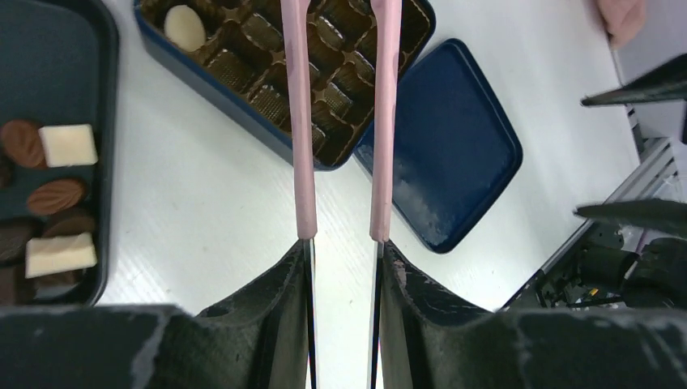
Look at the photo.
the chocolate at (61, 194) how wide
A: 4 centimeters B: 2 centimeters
B

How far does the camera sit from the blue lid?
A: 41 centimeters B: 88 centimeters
A

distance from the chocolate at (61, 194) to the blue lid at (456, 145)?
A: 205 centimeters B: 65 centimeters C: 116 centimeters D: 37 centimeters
D

